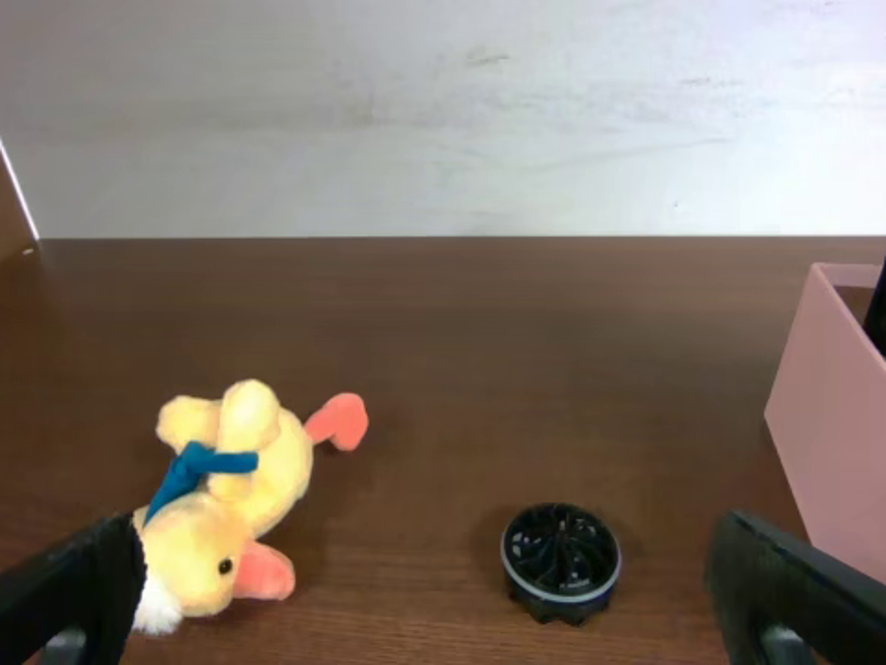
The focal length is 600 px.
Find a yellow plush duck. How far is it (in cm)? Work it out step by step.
Location: (239, 440)
Endpoints: (216, 611), (270, 391)
Apparent span = sqrt((270 - 216)**2 + (611 - 391)**2) = 227 px
Actual span ~ 9.8 cm
Depth = focal length * actual span / apparent span = 600 * 9.8 / 227 = 25.9 cm
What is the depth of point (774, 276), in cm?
51.7
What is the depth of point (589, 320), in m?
0.472
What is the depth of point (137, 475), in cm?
35.3
